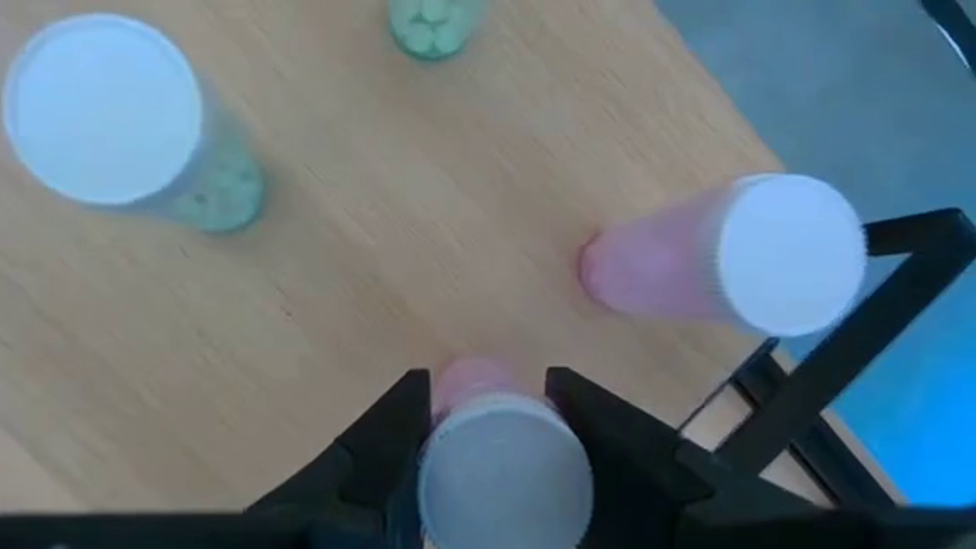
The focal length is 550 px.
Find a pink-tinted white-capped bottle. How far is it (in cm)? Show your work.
Position in the image: (747, 257)
Endpoints: (723, 187), (723, 320)
Size in the image = 320 - 187 = 133 px
Real size: about 2.2 cm
Depth = focal length * real size / size in the image = 550 * 2.2 / 133 = 9.1 cm
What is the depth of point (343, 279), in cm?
13.9
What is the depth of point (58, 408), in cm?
13.2
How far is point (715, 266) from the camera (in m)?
0.086
